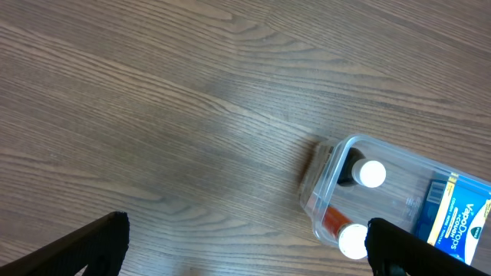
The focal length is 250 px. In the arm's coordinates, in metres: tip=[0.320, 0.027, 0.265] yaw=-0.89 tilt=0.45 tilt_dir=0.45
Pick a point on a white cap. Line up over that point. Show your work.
White cap: at (369, 172)
Going straight down, the gripper lands at: (225, 157)
Gap right in the picture ≈ 0.150 m
Gap up in the picture ≈ -0.006 m
Picture right, in the arm's axes = (cos(yaw), sin(yaw)) = (cos(-0.89), sin(-0.89)) = (0.629, -0.777)
Picture up, in the arm's axes = (-sin(yaw), cos(yaw)) = (0.777, 0.629)
Move = gap right × picture right + gap up × picture up = 0.150 × (0.629, -0.777) + (-0.006) × (0.777, 0.629) = (0.090, -0.120) m
Target = tip + move = (0.320, 0.027) + (0.090, -0.120) = (0.410, -0.093) m
Length of the move = √(0.090² + (-0.120)²) = 0.150 m
Lined up already (within 0.02 m)? 0.150 ≥ 0.02, so no
